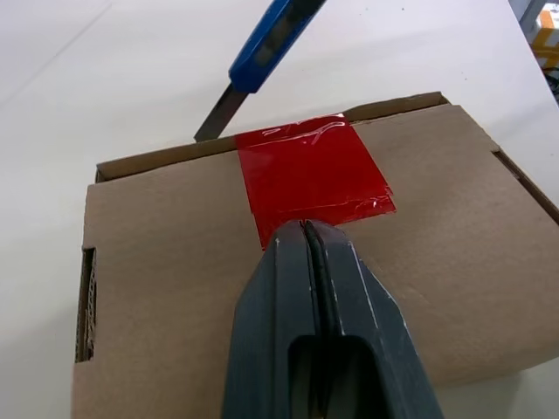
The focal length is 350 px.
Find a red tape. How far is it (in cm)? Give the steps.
Location: (310, 170)
Opposite edges: (247, 192), (371, 157)
Apparent span = sqrt((371 - 247)^2 + (192 - 157)^2) = 129 px
Real span: about 4.6 cm
Distance = focal length * real span / apparent span = 350 * 4.6 / 129 = 12.5 cm
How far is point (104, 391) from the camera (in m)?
0.082
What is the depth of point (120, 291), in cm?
9.8
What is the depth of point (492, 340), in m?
0.087
